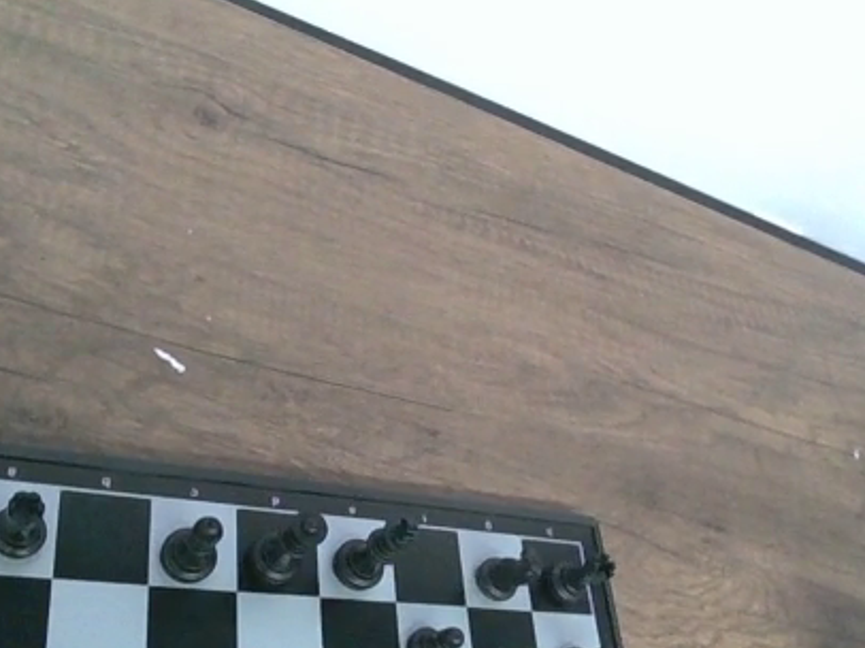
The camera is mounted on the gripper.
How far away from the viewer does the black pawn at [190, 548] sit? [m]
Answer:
0.290
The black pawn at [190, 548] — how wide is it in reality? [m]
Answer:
0.022
